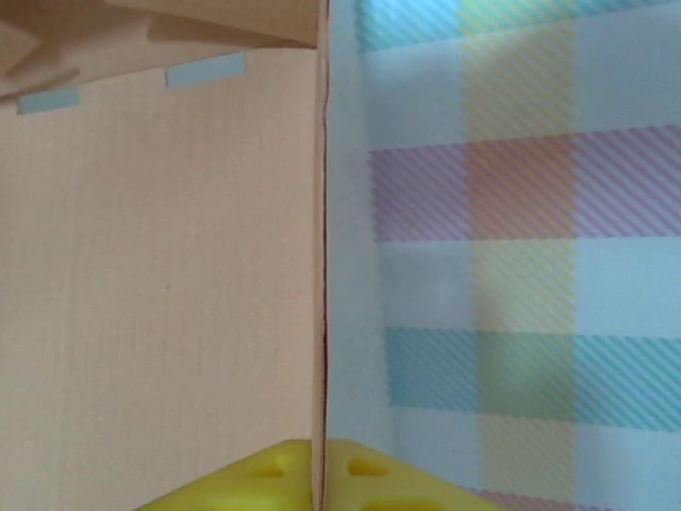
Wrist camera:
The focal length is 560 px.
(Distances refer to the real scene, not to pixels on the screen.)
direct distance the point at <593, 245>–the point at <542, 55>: 16.2 centimetres
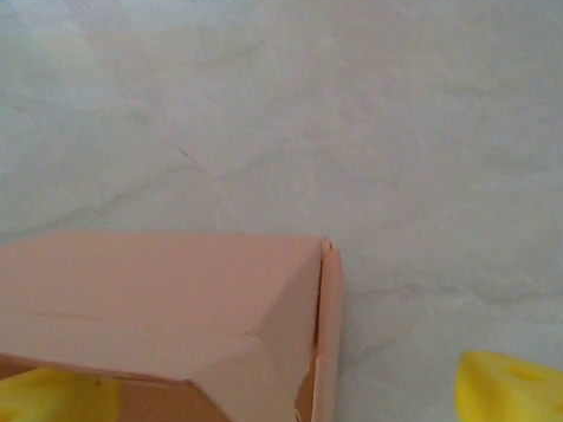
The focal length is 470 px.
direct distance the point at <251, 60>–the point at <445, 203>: 20.5 centimetres
